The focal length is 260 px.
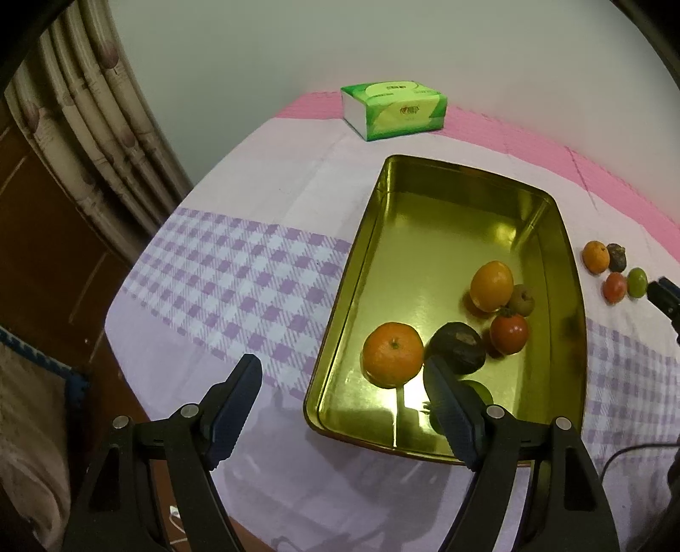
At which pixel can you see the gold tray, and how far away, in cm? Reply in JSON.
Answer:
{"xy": [425, 204], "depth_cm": 24.5}

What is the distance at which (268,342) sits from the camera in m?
0.193

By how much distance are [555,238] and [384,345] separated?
0.186 meters

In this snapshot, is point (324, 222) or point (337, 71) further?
point (337, 71)

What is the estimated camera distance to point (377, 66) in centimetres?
36.5

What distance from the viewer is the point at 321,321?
19.7cm

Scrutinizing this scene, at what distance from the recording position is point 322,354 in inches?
5.39

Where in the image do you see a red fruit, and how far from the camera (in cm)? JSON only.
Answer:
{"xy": [509, 333], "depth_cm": 15.0}

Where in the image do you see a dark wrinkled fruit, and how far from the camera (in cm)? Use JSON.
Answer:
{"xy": [457, 353], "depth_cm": 14.8}

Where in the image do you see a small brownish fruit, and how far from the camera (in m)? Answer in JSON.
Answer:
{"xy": [522, 299], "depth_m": 0.164}

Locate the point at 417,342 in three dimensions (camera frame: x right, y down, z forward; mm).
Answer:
(47, 34, 154)

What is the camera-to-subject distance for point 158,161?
734 mm

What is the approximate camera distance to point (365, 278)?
209 mm

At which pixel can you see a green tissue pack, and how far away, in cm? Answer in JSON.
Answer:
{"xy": [393, 110], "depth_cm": 28.3}

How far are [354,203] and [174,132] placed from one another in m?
0.880

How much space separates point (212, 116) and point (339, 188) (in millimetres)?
637

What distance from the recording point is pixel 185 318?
0.212 m

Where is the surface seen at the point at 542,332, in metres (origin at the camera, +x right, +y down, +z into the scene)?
(0.166, 0.037, 0.169)

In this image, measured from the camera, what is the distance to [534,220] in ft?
0.695

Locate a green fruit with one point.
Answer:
[483, 393]

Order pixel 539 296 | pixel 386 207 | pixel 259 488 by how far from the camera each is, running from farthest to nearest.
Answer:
pixel 386 207 → pixel 539 296 → pixel 259 488

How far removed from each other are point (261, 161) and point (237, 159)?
51 mm

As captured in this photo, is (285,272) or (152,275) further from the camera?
(152,275)
